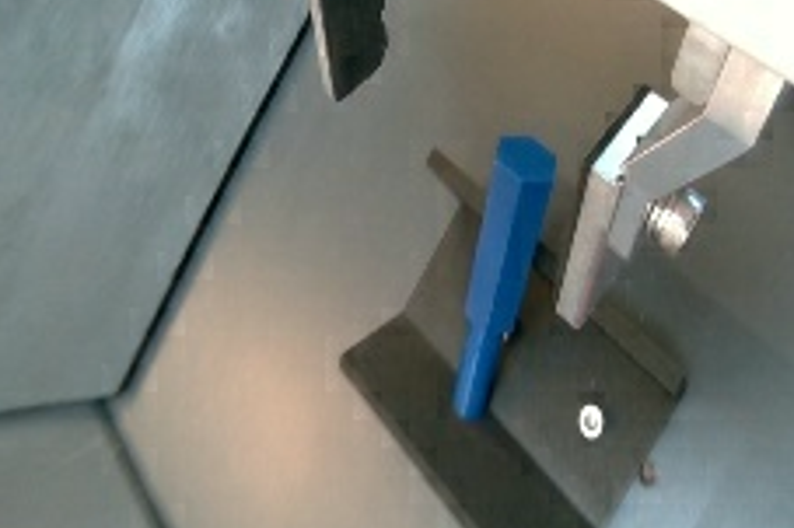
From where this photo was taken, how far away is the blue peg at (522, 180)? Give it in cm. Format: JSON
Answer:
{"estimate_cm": 17.4}
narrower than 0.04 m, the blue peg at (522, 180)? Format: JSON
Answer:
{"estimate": true}
